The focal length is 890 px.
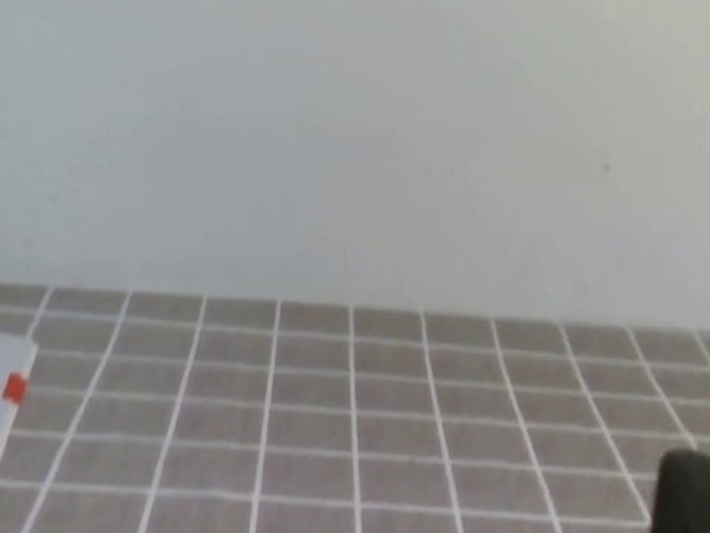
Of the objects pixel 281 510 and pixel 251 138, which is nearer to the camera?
pixel 281 510

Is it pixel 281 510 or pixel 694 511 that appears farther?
pixel 281 510

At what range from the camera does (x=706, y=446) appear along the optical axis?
20.27 inches

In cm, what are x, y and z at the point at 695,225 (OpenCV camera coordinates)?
(22.7, -2.7, 59.7)

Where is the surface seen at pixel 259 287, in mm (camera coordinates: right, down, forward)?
(-65, 14, 606)

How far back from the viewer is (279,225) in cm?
58.6

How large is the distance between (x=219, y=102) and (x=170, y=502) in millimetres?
245

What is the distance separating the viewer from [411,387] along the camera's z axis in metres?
0.533

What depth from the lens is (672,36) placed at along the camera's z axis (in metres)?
0.535

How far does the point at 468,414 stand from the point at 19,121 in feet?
1.054

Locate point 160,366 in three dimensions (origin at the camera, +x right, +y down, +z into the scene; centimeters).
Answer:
(-11.3, 5.8, 52.2)

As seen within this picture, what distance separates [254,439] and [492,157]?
23.4 centimetres

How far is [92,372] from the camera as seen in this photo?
50.8 cm

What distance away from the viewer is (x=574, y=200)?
0.584m

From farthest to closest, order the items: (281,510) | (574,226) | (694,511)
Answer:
(574,226)
(281,510)
(694,511)

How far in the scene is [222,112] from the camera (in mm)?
550

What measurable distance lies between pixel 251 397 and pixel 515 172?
0.221m

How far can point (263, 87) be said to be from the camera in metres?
0.543

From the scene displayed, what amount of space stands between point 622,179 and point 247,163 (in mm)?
241

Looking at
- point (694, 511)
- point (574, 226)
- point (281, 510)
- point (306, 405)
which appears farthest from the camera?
point (574, 226)

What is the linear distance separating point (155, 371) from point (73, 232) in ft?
0.411

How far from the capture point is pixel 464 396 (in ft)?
1.743
